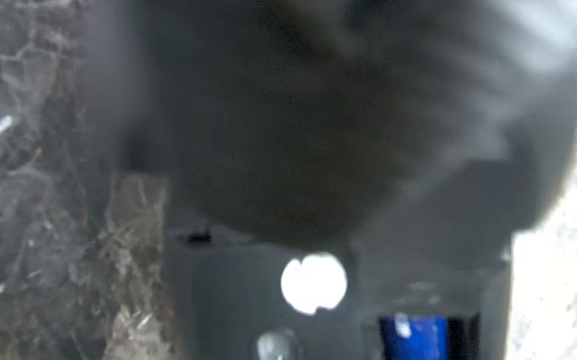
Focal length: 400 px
Question: Compute the depth of the spot at pixel (147, 261) in camera coordinates. (in mm) Use a full sentence.
Answer: The spot at pixel (147, 261) lies at roughly 102 millimeters from the camera.

Question: Need depth of the spot at pixel (528, 312) from the camera. (in mm) Use a full sentence.
Answer: Judging by eye, the spot at pixel (528, 312) is 97 millimeters from the camera.

Question: What's the depth to the spot at pixel (60, 157), in mm? Use a full sentence.
Answer: Seen from the camera, the spot at pixel (60, 157) lies at a depth of 103 millimeters.

Question: Estimate, in the real 3D scene, the distance from the spot at pixel (87, 76) to the spot at pixel (151, 254). (in mm) Use a full sentence.
Answer: The spot at pixel (87, 76) and the spot at pixel (151, 254) sit about 42 millimeters from each other.

Question: In the actual world, the spot at pixel (147, 261) is how far from the spot at pixel (528, 312), in mm? Use a full sentence.
Answer: A string stretched from the spot at pixel (147, 261) to the spot at pixel (528, 312) would measure 97 millimeters.

Question: The spot at pixel (85, 145) — depth, in mm? Use a full sentence.
Answer: The camera sees the spot at pixel (85, 145) at a depth of 102 millimeters.

